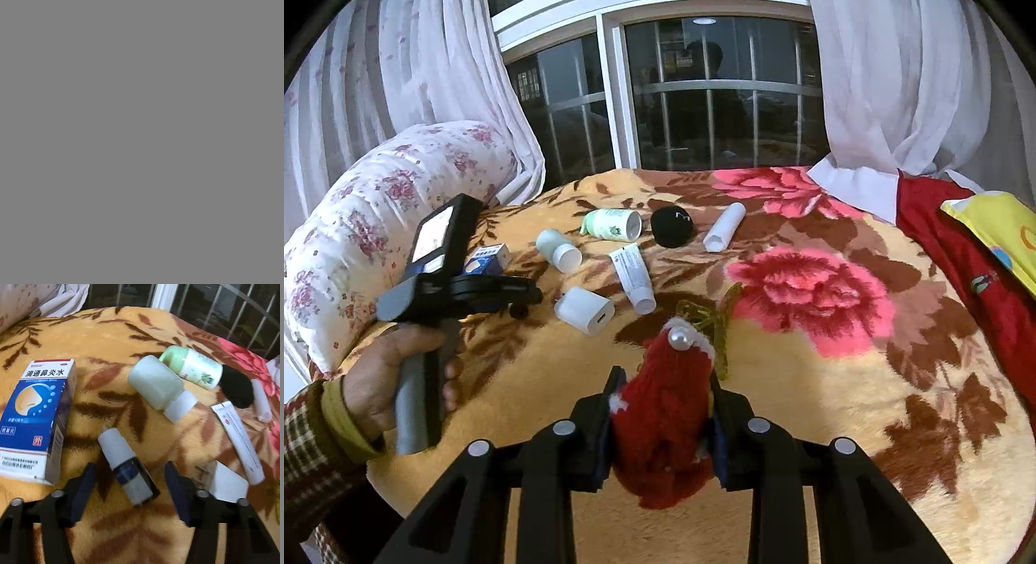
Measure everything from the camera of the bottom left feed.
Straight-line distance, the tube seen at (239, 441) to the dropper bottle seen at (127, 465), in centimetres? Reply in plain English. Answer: The tube seen at (239, 441) and the dropper bottle seen at (127, 465) are 13.7 centimetres apart.
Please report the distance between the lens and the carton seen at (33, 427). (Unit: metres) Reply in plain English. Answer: The estimated depth of the carton seen at (33, 427) from the camera is 0.081 metres.
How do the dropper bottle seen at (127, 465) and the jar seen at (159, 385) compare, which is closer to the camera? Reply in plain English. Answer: Of the two, the dropper bottle seen at (127, 465) and the jar seen at (159, 385), the one nearest the camera is the dropper bottle.
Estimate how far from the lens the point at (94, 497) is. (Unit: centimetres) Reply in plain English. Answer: Relative to the camera, the point at (94, 497) sits at a depth of 10.0 centimetres.
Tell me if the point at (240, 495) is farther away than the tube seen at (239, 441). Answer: Nope.
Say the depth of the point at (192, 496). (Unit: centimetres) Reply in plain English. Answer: The point at (192, 496) appears at a camera distance of 7.6 centimetres.
